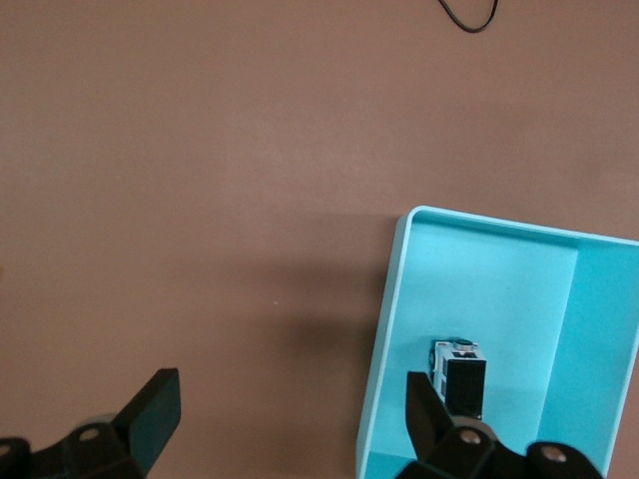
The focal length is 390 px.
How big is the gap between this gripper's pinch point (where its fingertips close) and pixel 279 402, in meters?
0.350

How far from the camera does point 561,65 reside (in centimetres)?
44.5

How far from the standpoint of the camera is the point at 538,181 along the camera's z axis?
456 millimetres

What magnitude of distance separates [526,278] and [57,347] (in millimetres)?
584

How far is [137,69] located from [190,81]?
0.209ft

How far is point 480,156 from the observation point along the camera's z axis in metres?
0.454

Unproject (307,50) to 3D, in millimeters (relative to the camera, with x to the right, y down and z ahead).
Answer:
(-17, -221, 445)

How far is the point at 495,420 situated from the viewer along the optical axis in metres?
0.480

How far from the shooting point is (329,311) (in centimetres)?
47.1

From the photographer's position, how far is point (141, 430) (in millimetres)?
118

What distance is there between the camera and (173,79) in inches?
17.66

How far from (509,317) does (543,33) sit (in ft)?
1.104

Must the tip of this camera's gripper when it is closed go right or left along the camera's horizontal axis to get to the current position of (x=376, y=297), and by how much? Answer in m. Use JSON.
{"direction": "right", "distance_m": 0.077}

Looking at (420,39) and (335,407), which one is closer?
(420,39)

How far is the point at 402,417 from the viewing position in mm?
481

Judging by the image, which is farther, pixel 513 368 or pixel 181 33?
pixel 513 368

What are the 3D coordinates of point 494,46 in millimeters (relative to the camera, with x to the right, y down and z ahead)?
(200, -226, 444)

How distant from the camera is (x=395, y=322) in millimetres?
470

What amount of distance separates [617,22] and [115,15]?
0.579 metres

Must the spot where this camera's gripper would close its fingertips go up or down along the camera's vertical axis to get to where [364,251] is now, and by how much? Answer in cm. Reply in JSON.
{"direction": "up", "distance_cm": 4.7}

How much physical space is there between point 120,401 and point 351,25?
53.7 cm

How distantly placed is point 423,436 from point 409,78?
1.369 ft

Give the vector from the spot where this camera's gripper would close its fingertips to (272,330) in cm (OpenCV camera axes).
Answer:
(-5.0, 5.0, 30.9)

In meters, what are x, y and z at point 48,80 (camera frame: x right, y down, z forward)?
(-0.321, -0.189, 0.449)
